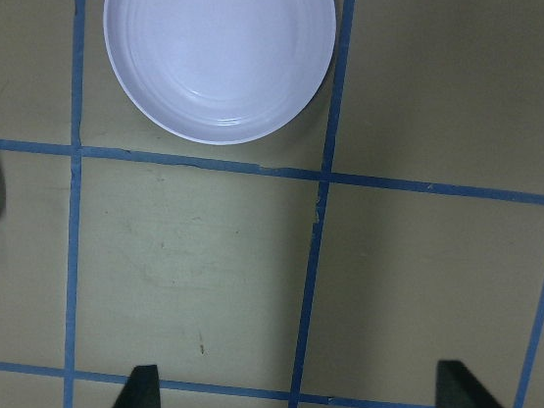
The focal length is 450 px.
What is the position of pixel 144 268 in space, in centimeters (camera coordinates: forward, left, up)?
(45.8, 13.0, -6.5)

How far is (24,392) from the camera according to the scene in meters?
0.481

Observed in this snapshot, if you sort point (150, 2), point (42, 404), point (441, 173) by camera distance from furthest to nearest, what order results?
point (42, 404)
point (441, 173)
point (150, 2)

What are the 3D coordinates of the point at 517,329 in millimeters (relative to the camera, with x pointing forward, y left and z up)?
(478, -255, -130)

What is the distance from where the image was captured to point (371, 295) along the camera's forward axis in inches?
18.45

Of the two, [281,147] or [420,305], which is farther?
[420,305]

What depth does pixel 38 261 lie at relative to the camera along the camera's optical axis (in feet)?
1.494

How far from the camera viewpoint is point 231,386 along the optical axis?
48.5 centimetres

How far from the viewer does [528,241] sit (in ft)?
1.512

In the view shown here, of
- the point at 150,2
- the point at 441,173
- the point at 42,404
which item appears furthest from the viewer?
the point at 42,404

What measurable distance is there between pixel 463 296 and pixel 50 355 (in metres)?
0.436

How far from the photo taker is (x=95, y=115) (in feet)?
1.412

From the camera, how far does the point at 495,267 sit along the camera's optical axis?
1.526 ft

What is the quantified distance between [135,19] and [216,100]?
0.328ft

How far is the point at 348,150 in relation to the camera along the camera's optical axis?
441mm

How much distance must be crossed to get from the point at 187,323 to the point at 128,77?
249 mm

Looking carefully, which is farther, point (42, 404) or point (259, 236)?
point (42, 404)

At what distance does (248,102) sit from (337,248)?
0.169 m

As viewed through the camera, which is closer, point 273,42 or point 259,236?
point 273,42

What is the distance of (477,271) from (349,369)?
16.7cm

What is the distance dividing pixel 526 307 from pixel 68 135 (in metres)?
0.492

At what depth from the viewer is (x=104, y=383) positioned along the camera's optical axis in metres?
0.481

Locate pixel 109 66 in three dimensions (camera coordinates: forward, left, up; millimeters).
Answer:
(423, 152, 129)
